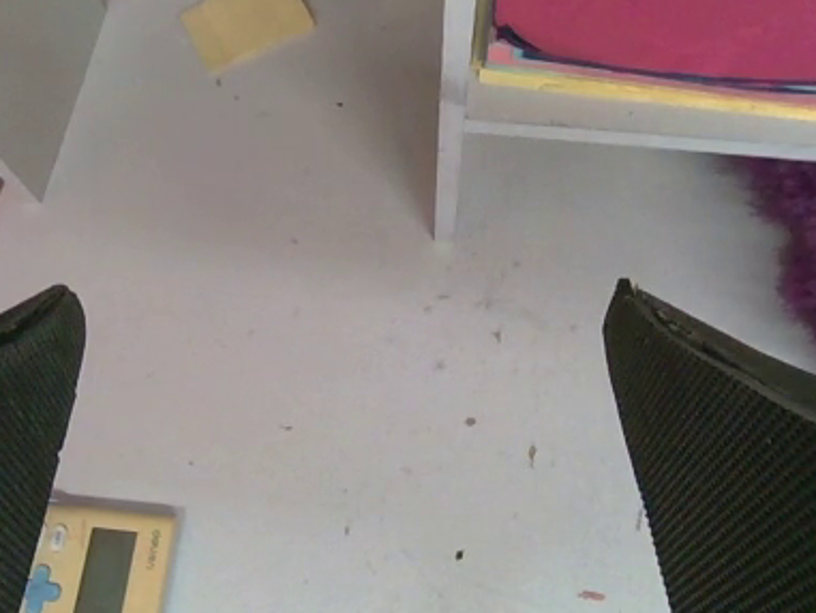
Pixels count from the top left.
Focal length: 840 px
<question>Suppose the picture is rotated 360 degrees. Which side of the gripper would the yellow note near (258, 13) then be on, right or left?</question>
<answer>left</answer>
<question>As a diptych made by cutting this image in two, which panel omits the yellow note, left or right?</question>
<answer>right</answer>
